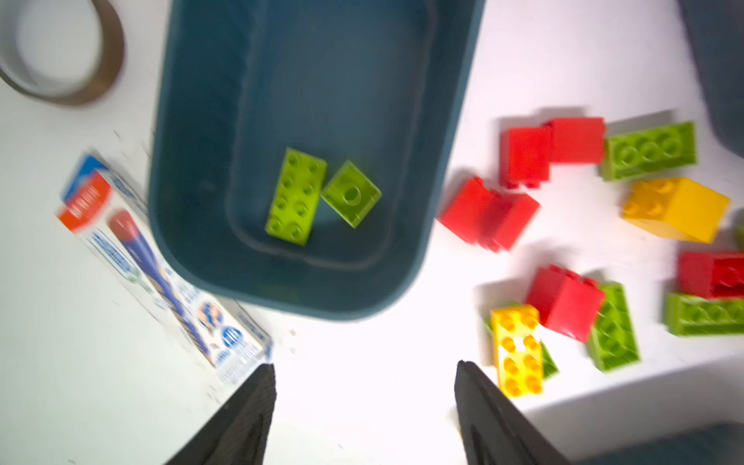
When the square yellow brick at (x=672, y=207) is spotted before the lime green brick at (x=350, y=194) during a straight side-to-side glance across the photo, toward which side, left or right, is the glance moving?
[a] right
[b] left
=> b
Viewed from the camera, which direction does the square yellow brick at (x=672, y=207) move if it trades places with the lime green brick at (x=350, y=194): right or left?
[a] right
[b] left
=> b
